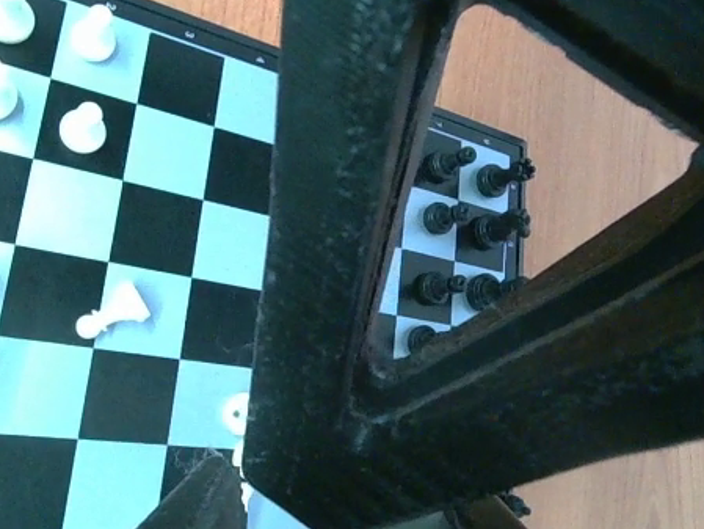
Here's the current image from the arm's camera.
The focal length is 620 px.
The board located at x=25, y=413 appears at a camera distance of 200 mm.
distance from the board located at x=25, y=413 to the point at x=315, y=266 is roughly 186 mm
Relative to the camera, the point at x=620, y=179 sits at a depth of 405 mm.
